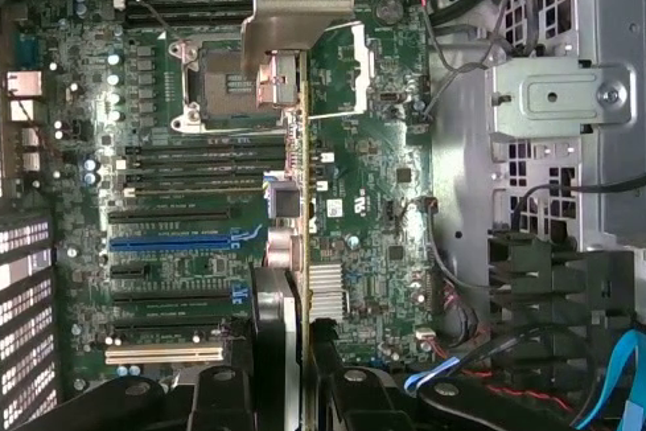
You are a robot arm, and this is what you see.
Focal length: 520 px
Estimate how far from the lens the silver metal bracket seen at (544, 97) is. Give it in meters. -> 0.312 m
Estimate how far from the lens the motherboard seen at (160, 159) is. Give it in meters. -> 0.386 m
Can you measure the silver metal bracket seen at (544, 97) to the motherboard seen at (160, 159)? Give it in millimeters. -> 258 mm
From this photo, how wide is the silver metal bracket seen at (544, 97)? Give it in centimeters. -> 4.7 cm
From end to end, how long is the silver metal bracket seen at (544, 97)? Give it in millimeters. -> 90 mm
